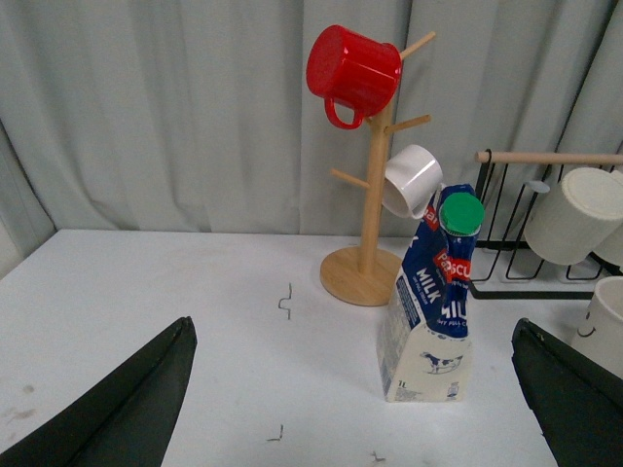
Guess how far the round green cap is from the lens. Reply in plain English.
The round green cap sits about 283 millimeters away.
Which way is the round green cap from the fingertips, left or right, and how far? Reply in plain English.
Should be 101 millimeters right.
